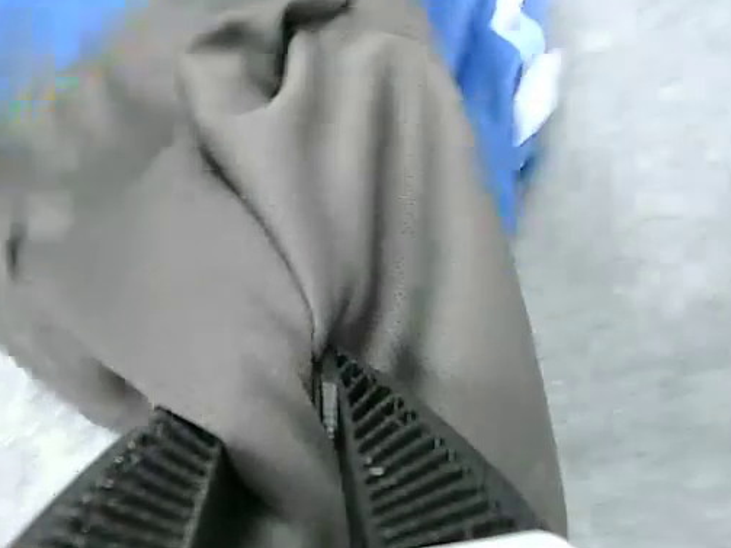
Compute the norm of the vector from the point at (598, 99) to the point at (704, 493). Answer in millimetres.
roughly 149 mm
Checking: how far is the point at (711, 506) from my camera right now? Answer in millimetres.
roughly 243 mm
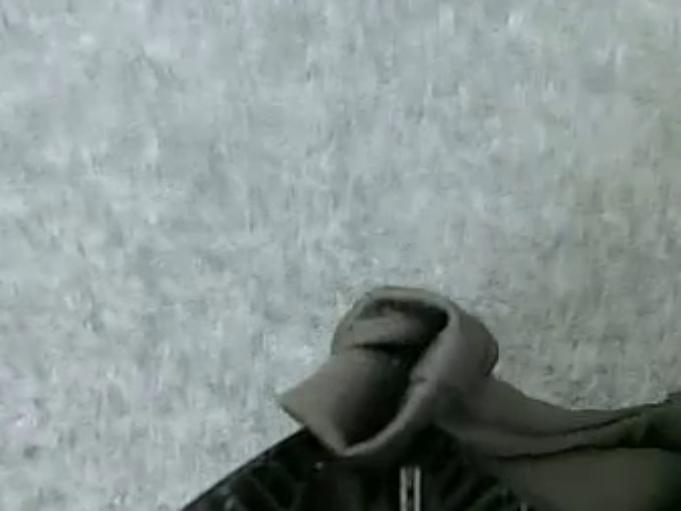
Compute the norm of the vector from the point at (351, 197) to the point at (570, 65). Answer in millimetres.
roughly 75 mm
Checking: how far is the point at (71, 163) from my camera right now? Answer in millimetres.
roughly 272 mm
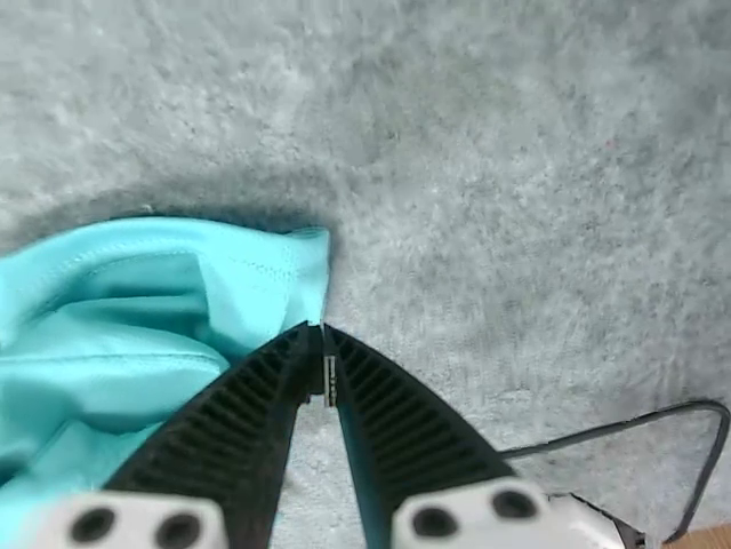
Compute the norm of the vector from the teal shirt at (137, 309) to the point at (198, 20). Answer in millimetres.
roughly 81 mm
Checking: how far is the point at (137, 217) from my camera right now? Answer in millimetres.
roughly 139 mm
